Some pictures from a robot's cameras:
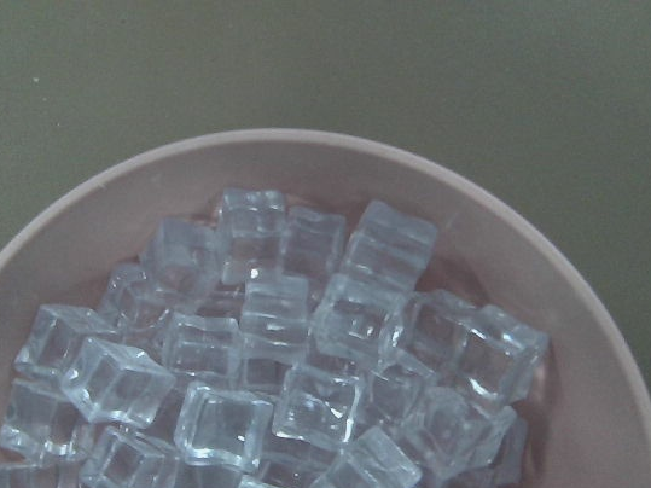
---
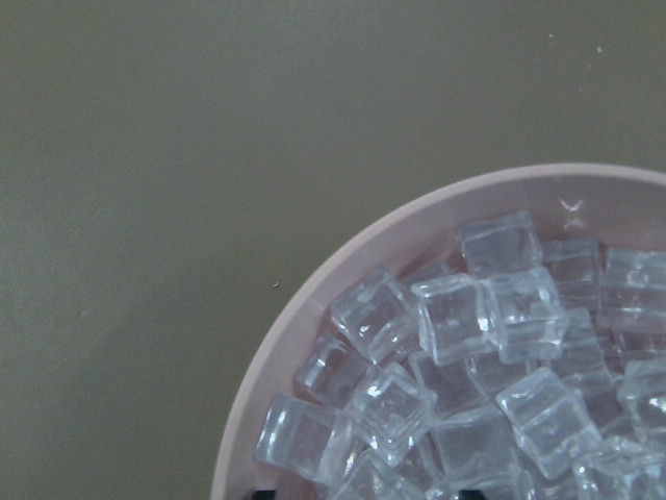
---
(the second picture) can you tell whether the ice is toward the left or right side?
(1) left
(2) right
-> 2
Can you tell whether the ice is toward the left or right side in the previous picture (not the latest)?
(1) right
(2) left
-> 2
